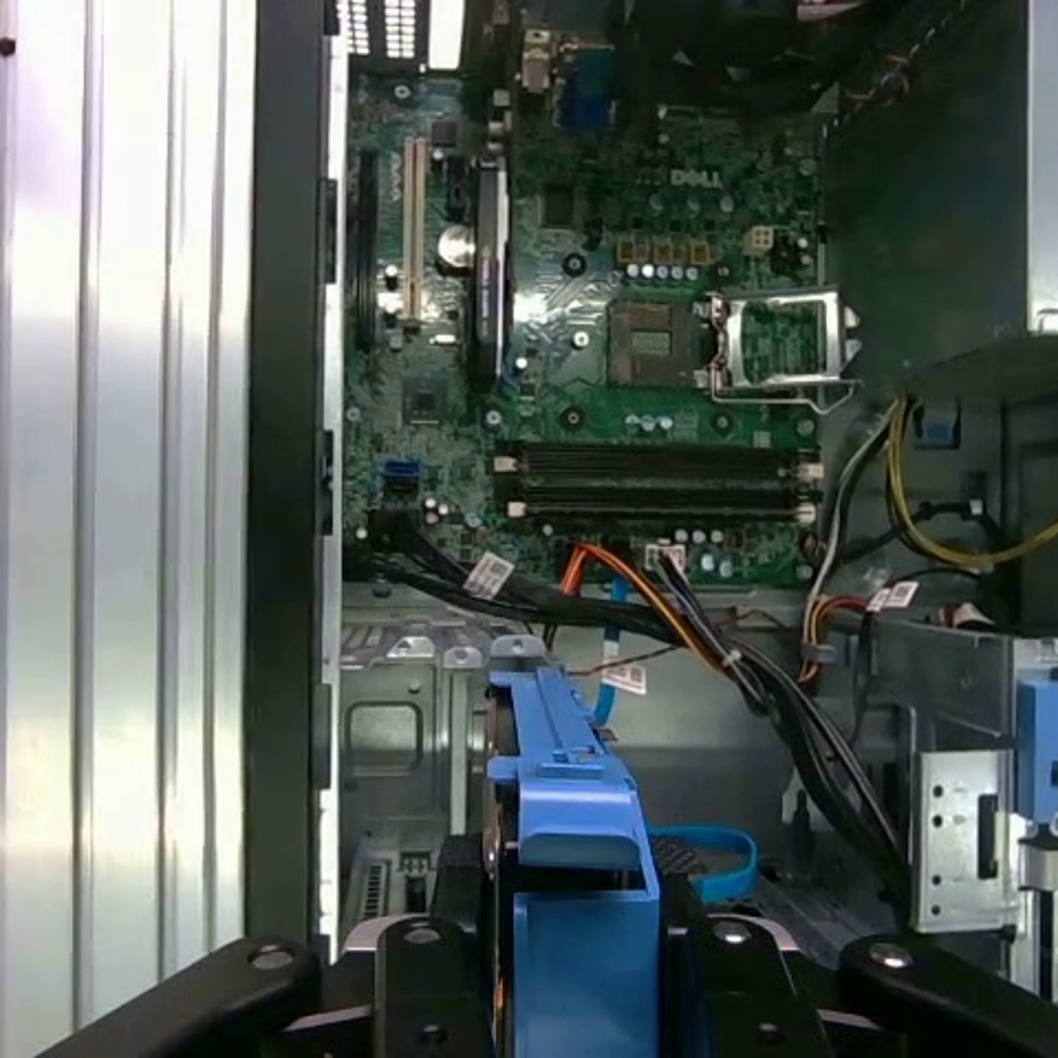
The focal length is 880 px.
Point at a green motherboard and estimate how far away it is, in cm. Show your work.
Position in the image: (653, 214)
Endpoints: (574, 538), (588, 135)
Size in pixels = √((588 - 574)² + (538 - 135)²) = 403 px
Physical size ≈ 19.8 cm
Depth = focal length × physical size / size in pixels = 880 × 19.8 / 403 = 43.2 cm
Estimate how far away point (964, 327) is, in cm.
33.4
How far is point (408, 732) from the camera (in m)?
0.429
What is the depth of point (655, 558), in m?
0.405
